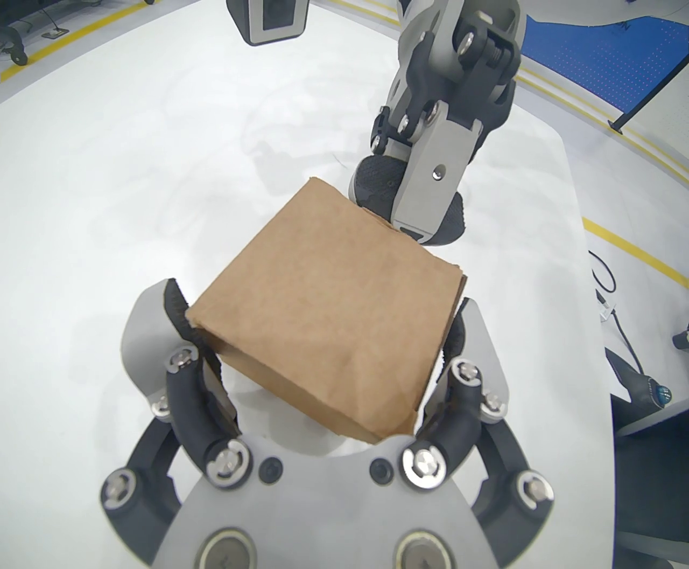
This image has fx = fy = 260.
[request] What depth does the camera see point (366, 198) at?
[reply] Approx. 12.3 cm.
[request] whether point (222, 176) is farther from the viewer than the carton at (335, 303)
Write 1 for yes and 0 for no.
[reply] 1
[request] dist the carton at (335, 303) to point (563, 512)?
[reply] Approx. 21.9 cm.
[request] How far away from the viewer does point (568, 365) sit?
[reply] Approx. 20.6 cm.
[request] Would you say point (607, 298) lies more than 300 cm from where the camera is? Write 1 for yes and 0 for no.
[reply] 0
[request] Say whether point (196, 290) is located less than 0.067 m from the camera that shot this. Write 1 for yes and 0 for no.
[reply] 0
